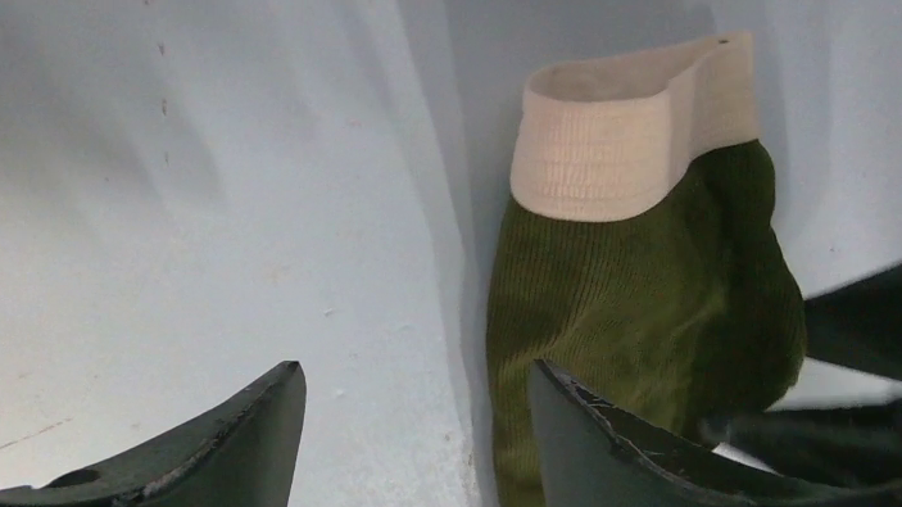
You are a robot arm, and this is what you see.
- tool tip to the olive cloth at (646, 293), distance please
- roughly 121 mm
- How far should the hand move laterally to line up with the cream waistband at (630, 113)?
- About 64 mm to the right.
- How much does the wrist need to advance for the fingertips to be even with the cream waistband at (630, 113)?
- That'd be 66 mm.
